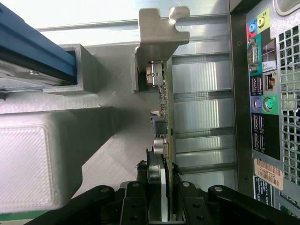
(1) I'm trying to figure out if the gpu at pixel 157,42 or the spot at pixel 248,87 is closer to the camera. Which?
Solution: the gpu at pixel 157,42
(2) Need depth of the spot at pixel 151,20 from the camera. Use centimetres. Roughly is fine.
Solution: approximately 9 centimetres
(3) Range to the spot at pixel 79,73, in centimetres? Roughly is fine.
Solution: approximately 15 centimetres
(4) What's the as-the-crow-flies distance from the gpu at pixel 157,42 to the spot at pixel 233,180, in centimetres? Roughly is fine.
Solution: approximately 18 centimetres
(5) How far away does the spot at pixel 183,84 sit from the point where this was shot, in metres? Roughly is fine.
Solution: approximately 0.20 metres
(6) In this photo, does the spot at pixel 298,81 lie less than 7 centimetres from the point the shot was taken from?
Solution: no
